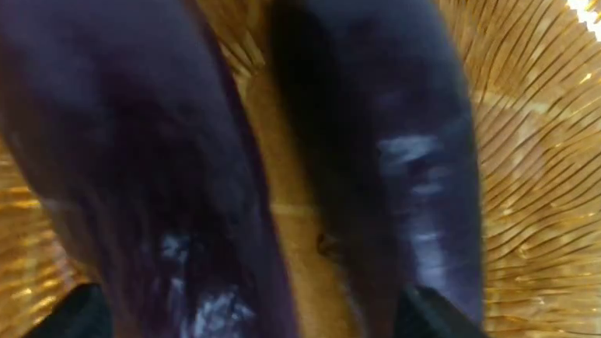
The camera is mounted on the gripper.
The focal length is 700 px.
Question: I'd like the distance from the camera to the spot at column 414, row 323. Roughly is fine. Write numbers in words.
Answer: eleven centimetres

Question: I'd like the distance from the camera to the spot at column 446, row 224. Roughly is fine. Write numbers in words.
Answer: seventeen centimetres

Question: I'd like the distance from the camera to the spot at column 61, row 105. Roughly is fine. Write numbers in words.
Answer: twelve centimetres

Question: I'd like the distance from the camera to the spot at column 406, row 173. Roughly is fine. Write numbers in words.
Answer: sixteen centimetres

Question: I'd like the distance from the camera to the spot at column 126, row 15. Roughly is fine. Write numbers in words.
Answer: thirteen centimetres

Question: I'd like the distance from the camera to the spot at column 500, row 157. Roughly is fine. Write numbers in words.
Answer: twenty-two centimetres

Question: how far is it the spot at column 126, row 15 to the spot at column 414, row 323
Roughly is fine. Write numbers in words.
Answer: seven centimetres

